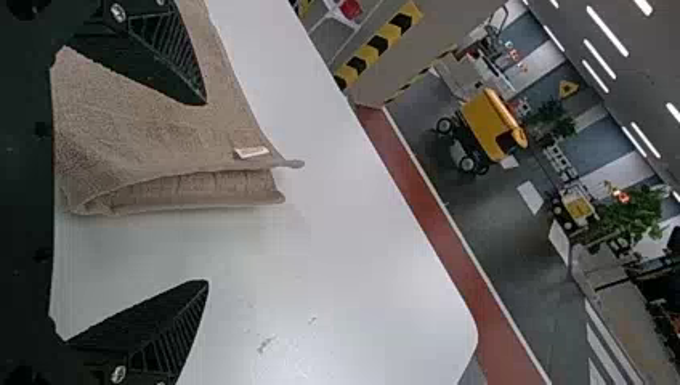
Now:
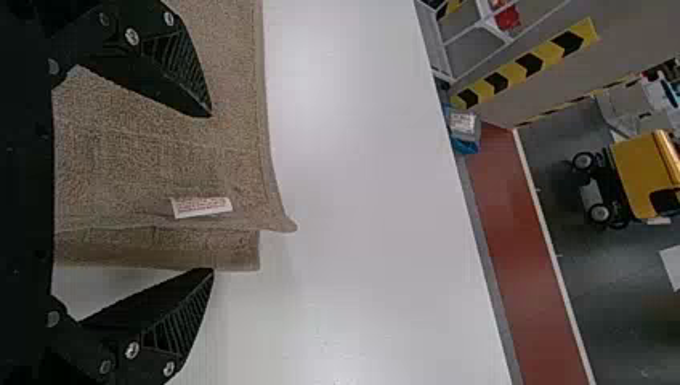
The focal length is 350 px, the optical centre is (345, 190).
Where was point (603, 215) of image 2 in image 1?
[470, 165]
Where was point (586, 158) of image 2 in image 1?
[445, 122]
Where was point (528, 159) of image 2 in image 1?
[401, 131]
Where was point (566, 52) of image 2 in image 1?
[403, 30]
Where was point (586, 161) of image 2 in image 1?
[446, 125]
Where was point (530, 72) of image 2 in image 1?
[380, 52]
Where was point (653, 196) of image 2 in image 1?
[498, 140]
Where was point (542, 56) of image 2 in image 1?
[386, 37]
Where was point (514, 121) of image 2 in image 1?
[380, 99]
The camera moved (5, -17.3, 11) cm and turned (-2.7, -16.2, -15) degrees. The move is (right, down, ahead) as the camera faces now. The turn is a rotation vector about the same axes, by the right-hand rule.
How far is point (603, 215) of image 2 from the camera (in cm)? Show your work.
Same point in image 1: (470, 165)
Lens distortion: small
Without the rotation = (470, 165) rotated by (2.7, 16.2, 15) degrees = (602, 196)
Disparity in y = 196 - 215 = -19 px
Pixels from centre = 196 - 190 = 6 px
Depth = (focal length × move down - pixels from centre × move ahead) / disparity = (350 × (-17.3) - 6 × 11) / (-19) = (-6055 - 66) / (-19) = -6121 / (-19) = 322.2 cm
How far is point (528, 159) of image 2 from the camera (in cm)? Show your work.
Same point in image 1: (401, 131)
Lens distortion: small
Without the rotation = (401, 131) rotated by (2.7, 16.2, 15) degrees = (528, 140)
Disparity in y = 140 - 159 = -19 px
Pixels from centre = 140 - 190 = -50 px
Depth = (focal length × move down - pixels from centre × move ahead) / disparity = (350 × (-17.3) - (-50) × 11) / (-19) = (-6055 - (-550)) / (-19) = -5505 / (-19) = 289.7 cm
